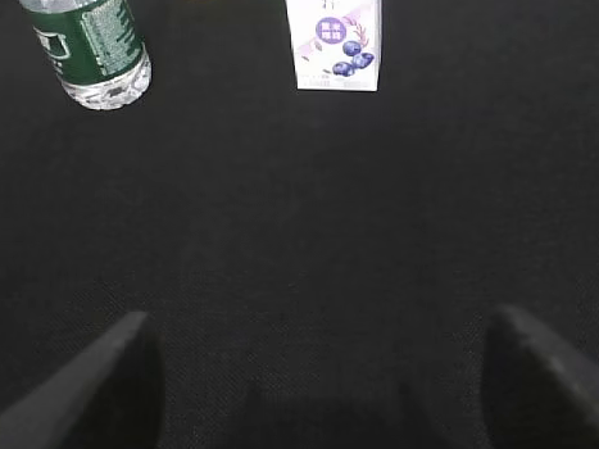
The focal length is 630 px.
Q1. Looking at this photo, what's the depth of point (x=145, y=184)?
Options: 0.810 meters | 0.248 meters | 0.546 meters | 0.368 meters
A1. 0.368 meters

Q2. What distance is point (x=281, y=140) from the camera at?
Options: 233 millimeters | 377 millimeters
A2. 377 millimeters

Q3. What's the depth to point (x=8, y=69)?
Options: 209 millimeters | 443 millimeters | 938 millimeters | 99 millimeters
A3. 443 millimeters

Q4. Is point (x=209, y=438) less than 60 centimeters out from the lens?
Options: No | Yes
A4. Yes

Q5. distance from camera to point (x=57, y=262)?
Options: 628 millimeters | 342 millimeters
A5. 342 millimeters

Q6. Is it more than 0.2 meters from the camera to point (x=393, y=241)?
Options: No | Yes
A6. Yes

